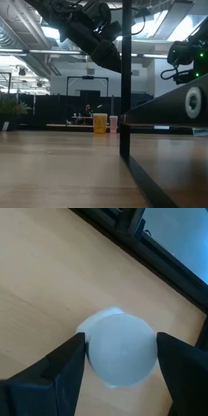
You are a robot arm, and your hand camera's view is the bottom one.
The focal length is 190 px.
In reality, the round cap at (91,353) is 1.5 inches wide.
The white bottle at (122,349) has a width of 1.5 inches.
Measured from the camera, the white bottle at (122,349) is 3.9 inches away.
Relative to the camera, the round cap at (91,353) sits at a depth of 3.8 inches.
